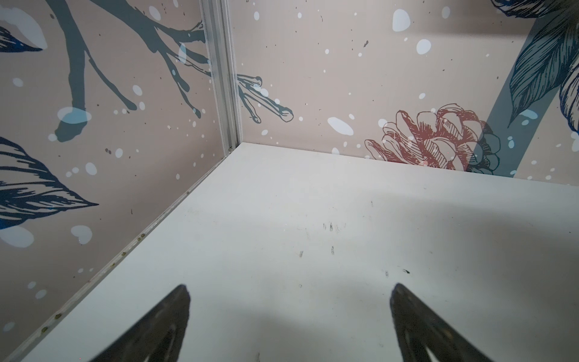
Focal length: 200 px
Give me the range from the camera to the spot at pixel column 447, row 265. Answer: 9.4 in.
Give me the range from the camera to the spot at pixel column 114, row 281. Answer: 8.6 in.
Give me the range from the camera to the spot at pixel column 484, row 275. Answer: 9.1 in.
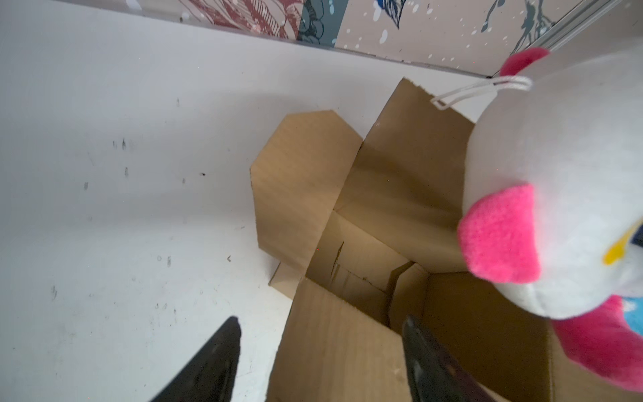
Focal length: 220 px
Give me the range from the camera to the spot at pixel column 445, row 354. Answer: 2.8 in.
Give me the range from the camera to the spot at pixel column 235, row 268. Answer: 11.2 in.
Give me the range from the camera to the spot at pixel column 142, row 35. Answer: 13.6 in.
